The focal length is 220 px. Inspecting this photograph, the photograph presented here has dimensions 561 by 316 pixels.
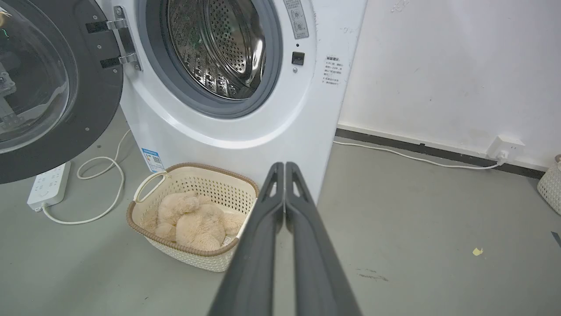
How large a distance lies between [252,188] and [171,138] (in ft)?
0.915

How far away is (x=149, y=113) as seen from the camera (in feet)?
1.940

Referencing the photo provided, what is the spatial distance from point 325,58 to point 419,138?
80.1 cm

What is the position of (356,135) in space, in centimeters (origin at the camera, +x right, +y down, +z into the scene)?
(37.3, -9.7, 103.3)

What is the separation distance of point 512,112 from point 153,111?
48.89 inches

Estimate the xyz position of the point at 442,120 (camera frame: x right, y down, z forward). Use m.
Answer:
(0.678, -0.144, 0.872)

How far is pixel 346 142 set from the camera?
3.419ft

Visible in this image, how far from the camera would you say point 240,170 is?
0.608 metres

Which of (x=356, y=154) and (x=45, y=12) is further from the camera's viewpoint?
(x=356, y=154)

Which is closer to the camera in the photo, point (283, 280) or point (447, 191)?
point (283, 280)

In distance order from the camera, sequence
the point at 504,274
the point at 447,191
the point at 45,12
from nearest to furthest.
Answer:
1. the point at 45,12
2. the point at 504,274
3. the point at 447,191

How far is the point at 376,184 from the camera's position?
0.830m

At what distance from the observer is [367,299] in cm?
52.2

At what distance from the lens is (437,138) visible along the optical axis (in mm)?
923

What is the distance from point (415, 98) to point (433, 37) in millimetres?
222

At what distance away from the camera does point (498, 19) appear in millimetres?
633

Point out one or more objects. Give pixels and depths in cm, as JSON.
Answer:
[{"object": "door", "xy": [48, 88], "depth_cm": 41.8}, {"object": "white power strip", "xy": [48, 184], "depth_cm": 72.6}]

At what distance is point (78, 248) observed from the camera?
22.98 inches
